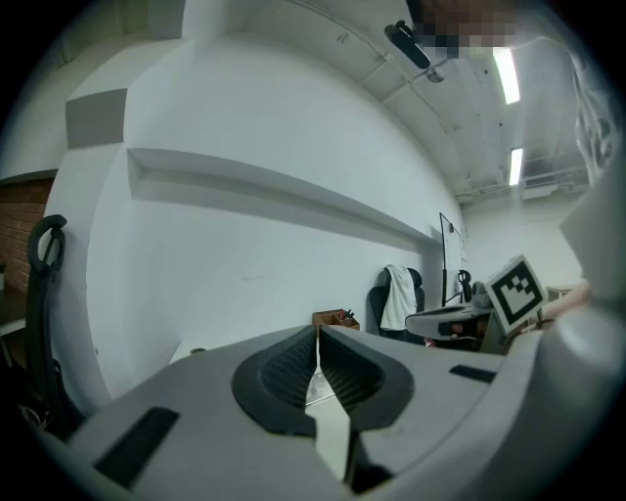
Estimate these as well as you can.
**Question:** Distance of the surface at column 180, row 219 relative to the surface at column 232, row 172 (inches)?
**Answer:** Just about 12.0 inches.

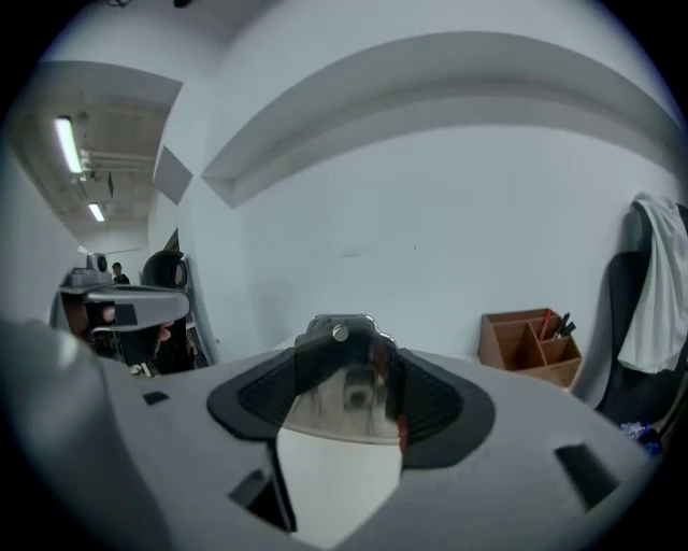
**Question:** Distance of the surface at column 257, row 339 relative to the surface at column 211, row 255 (inches)?
**Answer:** Just about 18.9 inches.

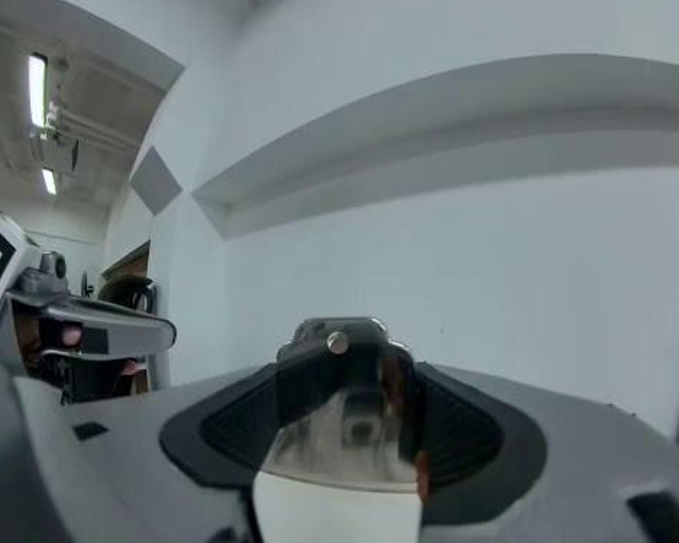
**Question:** Distance of the surface at column 543, row 313 relative to the surface at column 472, row 235 (inches)?
**Answer:** Just about 8.0 inches.

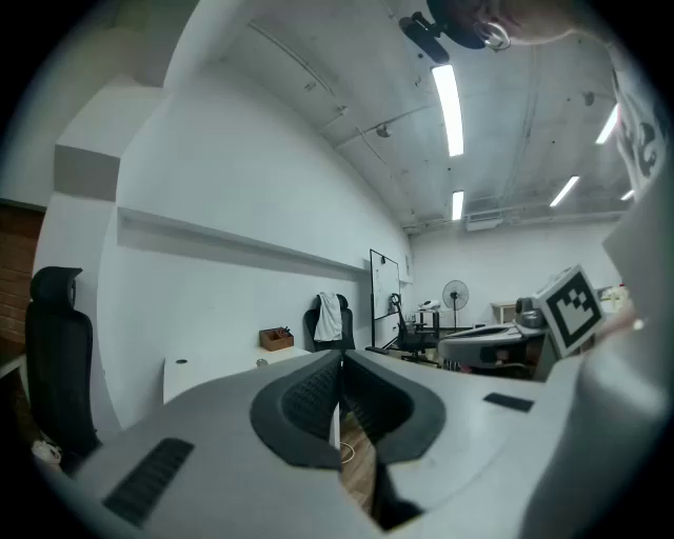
**Question:** Distance of the surface at column 250, row 362 relative to the surface at column 449, row 255 (inches)?
**Answer:** Just about 212.8 inches.

